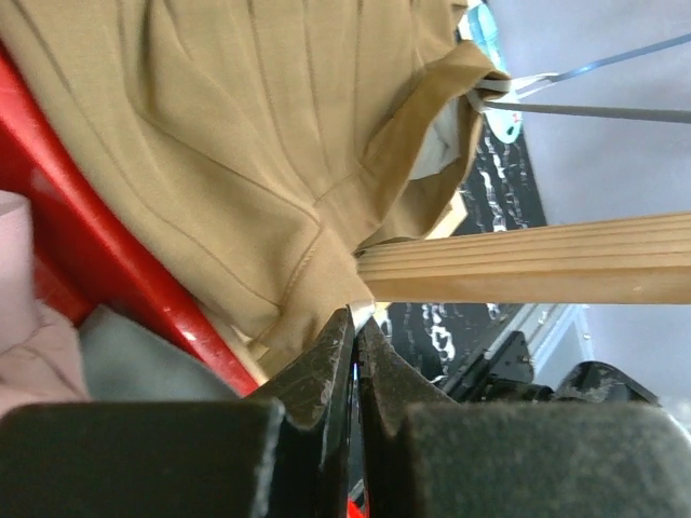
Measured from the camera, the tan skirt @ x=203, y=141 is 0.192 metres away.
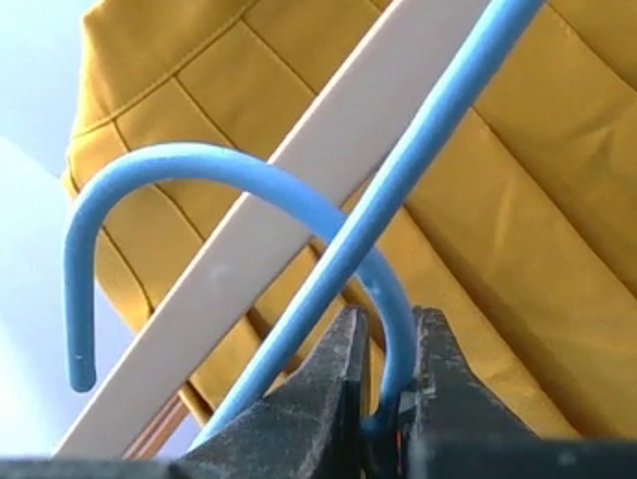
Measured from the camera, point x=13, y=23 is 0.934 metres away.
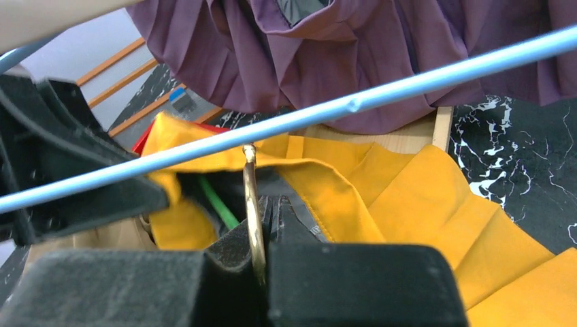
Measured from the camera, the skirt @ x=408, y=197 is 0.337 metres away.
